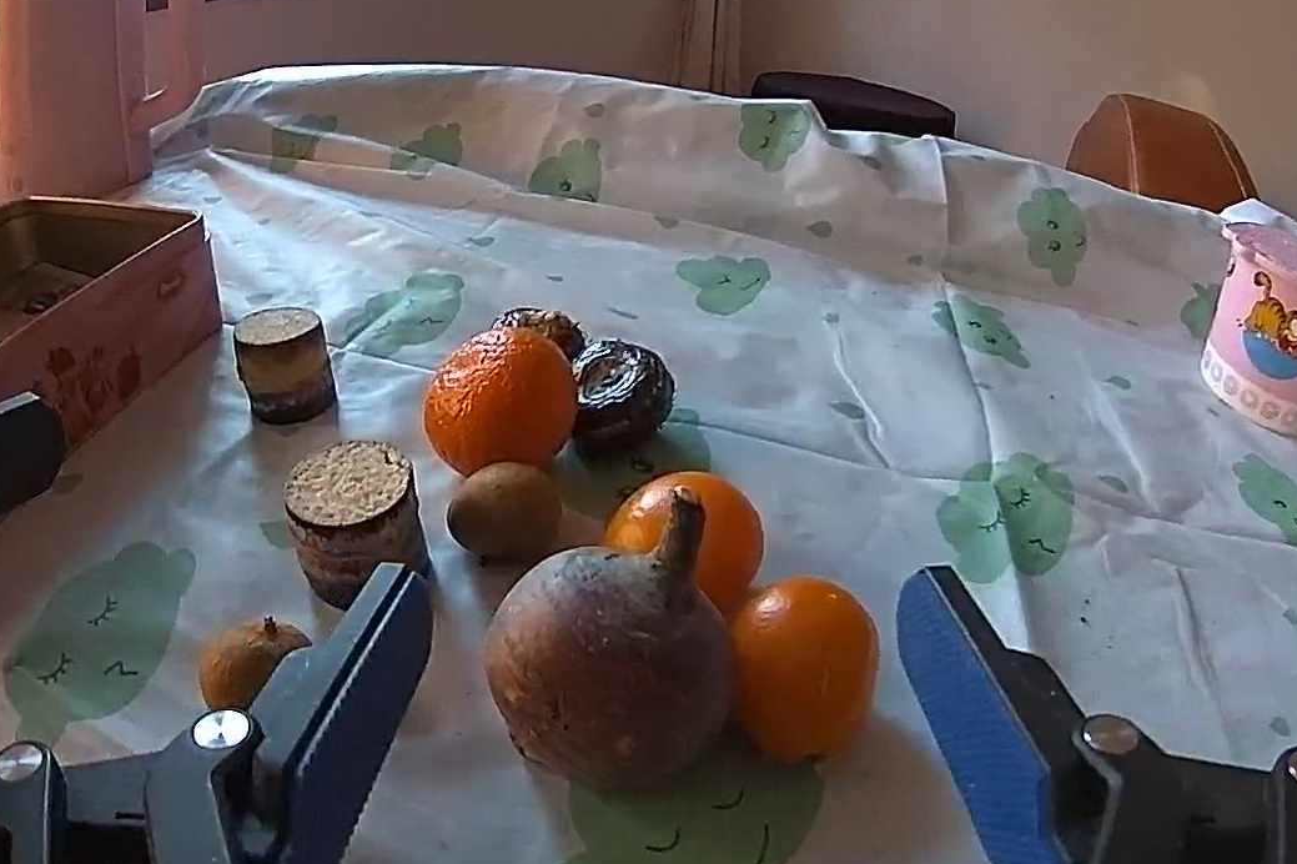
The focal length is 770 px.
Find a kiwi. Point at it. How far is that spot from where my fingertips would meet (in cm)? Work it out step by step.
Where the fingertips would meet: pixel (666, 583), depth ~ 12.9 cm
Kiwi: pixel (506, 508), depth ~ 18.5 cm
Forward = object depth - fingertip depth = 18.5 - 12.9 = 5.6 cm
Right of the fingertips ~ -3.9 cm
Down from the fingertips ~ -0.3 cm
Straight-line distance = sqrt(forward**2 + right**2 + down**2) = sqrt(5.6**2 + (-3.9)**2 + (-0.3)**2) = 6.8 cm
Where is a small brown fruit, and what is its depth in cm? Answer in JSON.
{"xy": [247, 662], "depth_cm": 13.0}
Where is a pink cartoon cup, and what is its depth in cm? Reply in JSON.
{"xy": [1286, 331], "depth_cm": 27.7}
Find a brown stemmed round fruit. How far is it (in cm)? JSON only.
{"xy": [612, 668], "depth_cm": 12.4}
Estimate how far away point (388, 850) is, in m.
0.119
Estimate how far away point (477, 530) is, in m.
0.185
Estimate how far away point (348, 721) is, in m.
0.078
